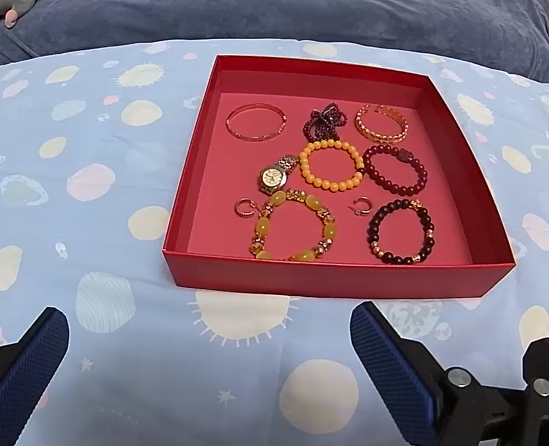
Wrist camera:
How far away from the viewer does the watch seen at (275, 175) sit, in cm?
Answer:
29 centimetres
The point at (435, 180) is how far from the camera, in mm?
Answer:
312 millimetres
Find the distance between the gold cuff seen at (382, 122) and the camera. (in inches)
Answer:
14 inches
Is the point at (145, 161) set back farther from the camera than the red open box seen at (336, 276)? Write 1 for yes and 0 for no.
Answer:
1
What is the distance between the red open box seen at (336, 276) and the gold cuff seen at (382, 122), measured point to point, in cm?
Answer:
22 centimetres
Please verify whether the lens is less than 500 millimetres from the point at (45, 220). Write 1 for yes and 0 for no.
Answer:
1
